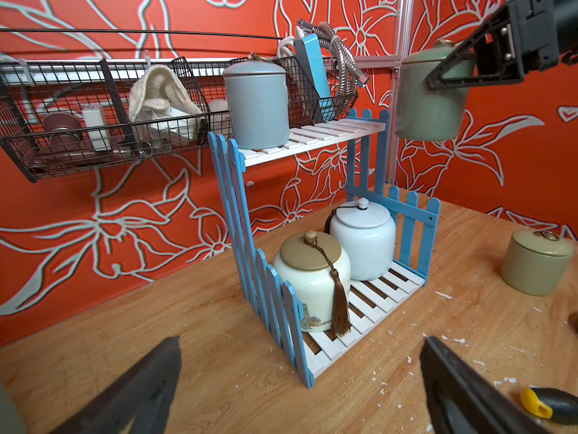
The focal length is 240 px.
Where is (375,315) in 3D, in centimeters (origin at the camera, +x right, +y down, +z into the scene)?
(14.2, 15.1, 39.8)

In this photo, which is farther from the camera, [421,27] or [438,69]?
[421,27]

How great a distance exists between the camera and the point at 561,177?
1.879ft

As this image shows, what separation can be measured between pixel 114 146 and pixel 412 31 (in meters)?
0.92

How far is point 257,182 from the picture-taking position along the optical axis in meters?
0.66

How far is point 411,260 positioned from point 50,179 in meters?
0.69

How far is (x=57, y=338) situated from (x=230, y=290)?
0.953 feet

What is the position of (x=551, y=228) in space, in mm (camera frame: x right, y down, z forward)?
(695, 27, 617)

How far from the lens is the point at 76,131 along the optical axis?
0.28 metres

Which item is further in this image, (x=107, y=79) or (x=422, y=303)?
(x=422, y=303)

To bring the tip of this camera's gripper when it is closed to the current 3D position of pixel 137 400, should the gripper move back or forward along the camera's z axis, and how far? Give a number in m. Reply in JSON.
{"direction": "back", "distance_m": 0.020}

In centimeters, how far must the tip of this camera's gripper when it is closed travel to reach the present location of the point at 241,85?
26.6

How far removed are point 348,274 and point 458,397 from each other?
310 mm

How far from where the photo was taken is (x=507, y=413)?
2.41 inches

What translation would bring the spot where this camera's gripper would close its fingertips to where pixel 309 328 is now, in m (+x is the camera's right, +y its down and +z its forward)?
(0.029, 0.112, 0.281)

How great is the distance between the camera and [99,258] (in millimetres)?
497

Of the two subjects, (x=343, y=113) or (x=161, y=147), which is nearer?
(x=161, y=147)

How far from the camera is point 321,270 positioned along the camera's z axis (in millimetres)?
349

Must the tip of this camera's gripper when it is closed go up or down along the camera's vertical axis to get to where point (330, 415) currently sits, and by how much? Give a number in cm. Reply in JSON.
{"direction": "down", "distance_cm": 17.9}

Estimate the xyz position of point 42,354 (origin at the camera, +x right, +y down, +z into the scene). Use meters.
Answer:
(-0.397, 0.207, 0.413)

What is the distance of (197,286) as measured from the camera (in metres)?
0.52

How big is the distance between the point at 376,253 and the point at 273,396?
0.26m

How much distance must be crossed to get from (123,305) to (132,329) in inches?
2.86

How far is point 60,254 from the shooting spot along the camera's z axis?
18.08 inches

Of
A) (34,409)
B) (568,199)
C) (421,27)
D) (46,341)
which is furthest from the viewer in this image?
(421,27)

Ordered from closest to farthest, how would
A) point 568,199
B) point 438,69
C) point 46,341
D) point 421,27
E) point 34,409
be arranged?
point 438,69, point 34,409, point 46,341, point 568,199, point 421,27

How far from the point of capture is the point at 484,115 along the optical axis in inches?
26.08
